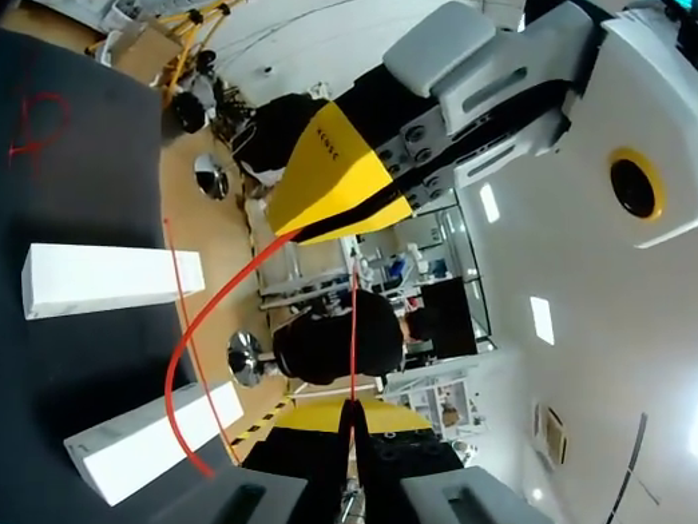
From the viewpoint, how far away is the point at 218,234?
176.3 cm

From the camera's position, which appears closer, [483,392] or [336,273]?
[336,273]

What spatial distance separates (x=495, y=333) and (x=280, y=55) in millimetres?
5983

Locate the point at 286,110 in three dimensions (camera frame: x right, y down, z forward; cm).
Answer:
(-34.4, -84.3, 137.6)

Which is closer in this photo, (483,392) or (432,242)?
(483,392)

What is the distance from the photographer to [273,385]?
1858mm

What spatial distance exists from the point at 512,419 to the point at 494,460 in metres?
0.890

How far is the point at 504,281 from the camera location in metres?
4.394

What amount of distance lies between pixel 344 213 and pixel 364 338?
135.3 cm

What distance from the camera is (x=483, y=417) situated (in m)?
3.901

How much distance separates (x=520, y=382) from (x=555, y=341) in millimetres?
1744

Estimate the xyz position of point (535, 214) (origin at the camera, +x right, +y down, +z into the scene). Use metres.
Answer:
(2.092, -0.565, 2.648)

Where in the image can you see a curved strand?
(170,373)

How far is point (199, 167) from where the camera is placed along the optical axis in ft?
5.452

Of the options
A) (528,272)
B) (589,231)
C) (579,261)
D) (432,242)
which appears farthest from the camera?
(432,242)

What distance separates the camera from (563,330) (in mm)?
2381

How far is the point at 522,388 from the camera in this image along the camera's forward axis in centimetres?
382.1

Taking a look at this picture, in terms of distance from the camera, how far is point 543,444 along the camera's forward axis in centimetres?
281.2

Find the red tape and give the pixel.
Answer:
(353, 340)
